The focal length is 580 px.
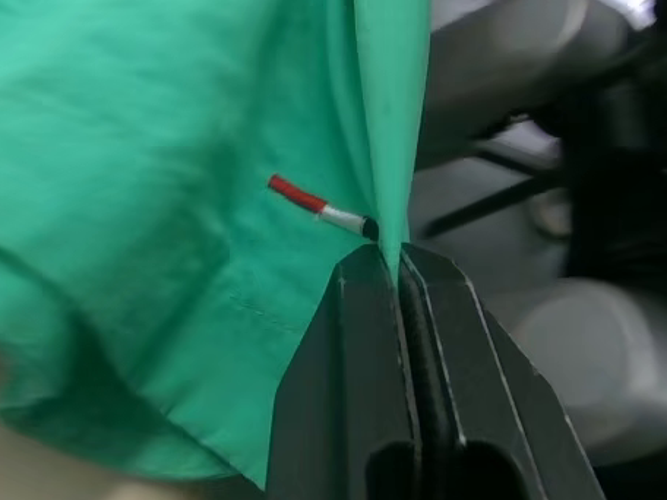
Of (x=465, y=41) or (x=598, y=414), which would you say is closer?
(x=598, y=414)

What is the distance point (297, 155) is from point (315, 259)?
0.024 metres

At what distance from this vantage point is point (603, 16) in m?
0.367

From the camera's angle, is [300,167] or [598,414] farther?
[598,414]

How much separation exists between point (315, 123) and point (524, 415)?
7.9cm

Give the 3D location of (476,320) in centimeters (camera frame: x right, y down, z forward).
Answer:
(1.8, 0.9, 7.2)

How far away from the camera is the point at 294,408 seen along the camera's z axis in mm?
66

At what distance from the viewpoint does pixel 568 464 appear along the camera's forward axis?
0.060 meters

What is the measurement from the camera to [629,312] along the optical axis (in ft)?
0.954

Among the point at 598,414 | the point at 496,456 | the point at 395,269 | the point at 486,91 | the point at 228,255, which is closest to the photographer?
the point at 496,456

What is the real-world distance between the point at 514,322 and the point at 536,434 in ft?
0.936

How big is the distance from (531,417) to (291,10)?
10.2 centimetres

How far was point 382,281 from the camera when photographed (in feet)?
0.261

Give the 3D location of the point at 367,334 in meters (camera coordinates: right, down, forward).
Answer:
(0.004, 0.010, 0.071)

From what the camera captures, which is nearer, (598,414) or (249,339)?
(249,339)

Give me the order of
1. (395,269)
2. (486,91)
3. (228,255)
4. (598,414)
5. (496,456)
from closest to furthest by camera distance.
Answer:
(496,456)
(395,269)
(228,255)
(598,414)
(486,91)

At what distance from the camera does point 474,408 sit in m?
0.062

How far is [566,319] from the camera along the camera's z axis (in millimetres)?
309

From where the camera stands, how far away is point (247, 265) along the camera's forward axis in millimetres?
114

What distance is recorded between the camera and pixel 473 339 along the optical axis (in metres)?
0.070

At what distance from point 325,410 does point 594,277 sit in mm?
318

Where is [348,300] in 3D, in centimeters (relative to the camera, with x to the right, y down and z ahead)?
(0.2, 0.6, 7.5)

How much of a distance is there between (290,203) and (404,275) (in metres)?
0.042
